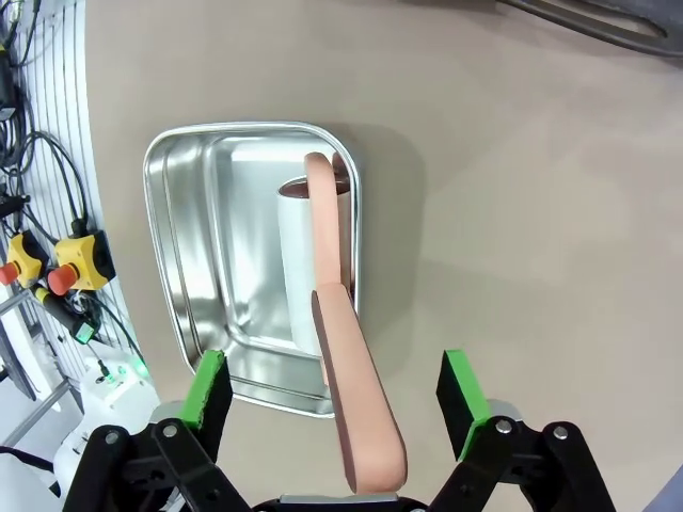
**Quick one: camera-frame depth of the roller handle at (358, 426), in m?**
I'd say 0.109 m.

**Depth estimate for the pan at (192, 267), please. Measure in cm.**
Its depth is about 25.3 cm.

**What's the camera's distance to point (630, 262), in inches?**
7.9 in, roughly.

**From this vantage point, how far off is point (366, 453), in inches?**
Somewhere near 3.9 in.

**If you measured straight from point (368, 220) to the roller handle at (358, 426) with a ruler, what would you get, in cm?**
Estimated: 14.9 cm.

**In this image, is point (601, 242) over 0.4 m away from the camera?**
no

